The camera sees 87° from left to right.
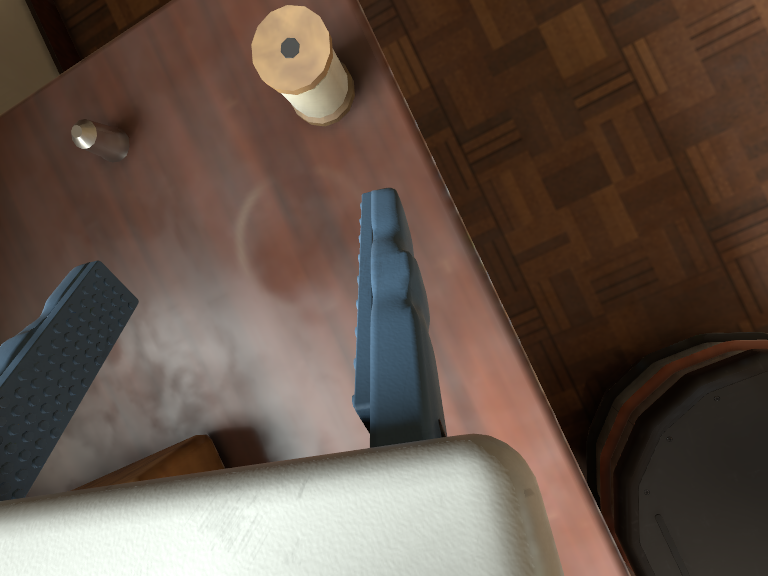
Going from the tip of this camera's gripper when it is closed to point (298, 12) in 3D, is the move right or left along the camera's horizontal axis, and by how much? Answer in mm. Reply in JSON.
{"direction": "left", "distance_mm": 28}

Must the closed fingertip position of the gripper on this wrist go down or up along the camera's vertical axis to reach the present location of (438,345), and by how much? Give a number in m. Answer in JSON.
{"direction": "down", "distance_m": 0.050}

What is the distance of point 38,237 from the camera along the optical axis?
228 millimetres

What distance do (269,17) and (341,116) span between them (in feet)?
0.17

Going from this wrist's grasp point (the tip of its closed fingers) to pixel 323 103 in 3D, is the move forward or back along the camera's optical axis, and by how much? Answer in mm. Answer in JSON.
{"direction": "forward", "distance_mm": 43}

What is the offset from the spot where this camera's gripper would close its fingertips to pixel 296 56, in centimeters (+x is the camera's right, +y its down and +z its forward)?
(-2.9, -6.7, 2.2)

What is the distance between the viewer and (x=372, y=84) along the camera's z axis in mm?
195

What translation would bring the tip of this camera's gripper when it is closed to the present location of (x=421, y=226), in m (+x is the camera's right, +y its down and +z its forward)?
(0.023, -0.007, 0.060)

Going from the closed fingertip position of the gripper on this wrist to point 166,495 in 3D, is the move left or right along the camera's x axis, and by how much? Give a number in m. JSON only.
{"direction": "left", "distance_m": 0.026}

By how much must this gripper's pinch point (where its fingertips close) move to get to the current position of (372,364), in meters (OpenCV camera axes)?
(0.003, 0.037, -0.057)

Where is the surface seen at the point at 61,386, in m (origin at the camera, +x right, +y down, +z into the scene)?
(-0.095, 0.029, 0.120)

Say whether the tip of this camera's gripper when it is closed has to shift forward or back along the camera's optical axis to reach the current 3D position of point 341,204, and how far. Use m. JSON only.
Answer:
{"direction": "forward", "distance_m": 0.065}

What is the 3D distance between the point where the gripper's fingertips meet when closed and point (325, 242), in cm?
7.2

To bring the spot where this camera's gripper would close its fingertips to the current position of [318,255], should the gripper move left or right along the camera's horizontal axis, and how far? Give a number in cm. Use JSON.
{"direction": "left", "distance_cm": 2.8}

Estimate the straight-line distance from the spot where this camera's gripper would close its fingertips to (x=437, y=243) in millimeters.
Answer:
67

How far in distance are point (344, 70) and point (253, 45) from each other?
0.04 meters

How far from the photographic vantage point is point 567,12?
81.8 centimetres

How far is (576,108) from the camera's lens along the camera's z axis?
826 millimetres

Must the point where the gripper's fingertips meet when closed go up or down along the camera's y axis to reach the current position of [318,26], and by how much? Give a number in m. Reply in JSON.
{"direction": "up", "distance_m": 0.077}

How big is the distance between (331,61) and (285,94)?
24 millimetres
